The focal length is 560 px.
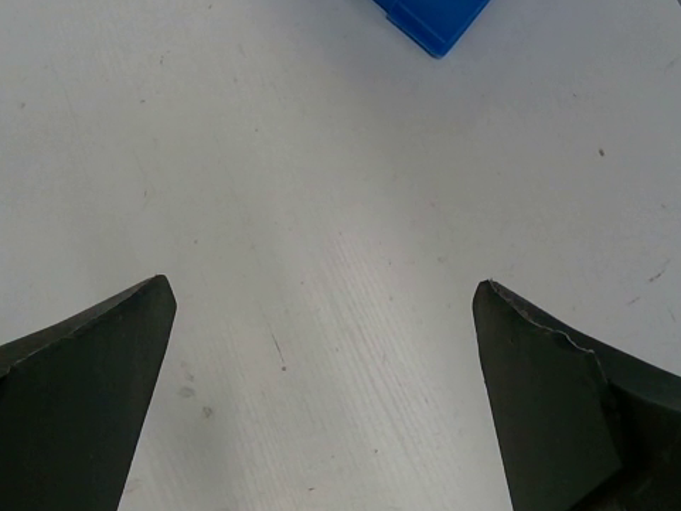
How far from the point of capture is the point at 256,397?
0.315 m

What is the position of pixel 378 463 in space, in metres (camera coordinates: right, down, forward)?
(0.022, 0.121, 0.328)

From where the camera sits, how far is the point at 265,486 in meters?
0.304

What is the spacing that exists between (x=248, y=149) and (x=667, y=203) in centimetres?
36.3

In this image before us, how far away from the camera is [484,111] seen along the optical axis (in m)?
0.432

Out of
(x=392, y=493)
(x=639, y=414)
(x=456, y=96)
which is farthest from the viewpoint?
(x=456, y=96)

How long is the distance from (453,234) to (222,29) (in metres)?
0.214

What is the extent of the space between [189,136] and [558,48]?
1.110 feet

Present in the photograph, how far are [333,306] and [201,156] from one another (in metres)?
0.124

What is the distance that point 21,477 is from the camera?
0.083 m

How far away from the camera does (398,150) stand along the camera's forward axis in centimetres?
39.5

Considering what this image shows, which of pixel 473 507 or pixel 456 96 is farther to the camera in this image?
pixel 456 96

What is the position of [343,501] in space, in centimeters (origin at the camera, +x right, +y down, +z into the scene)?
(0.2, 13.8, 31.5)

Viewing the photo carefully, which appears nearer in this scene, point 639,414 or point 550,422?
point 639,414

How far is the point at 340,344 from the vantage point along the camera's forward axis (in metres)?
0.340

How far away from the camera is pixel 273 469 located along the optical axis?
12.11 inches

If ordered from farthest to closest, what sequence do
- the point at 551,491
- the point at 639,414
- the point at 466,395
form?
the point at 466,395
the point at 551,491
the point at 639,414

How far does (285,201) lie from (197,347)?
10.5 centimetres

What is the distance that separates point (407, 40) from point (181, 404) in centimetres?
31.0

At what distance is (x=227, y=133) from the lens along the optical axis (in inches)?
13.93

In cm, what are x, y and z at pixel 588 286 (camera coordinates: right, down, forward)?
(18.7, 2.3, 41.7)

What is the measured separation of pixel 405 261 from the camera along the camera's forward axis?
1.219 feet
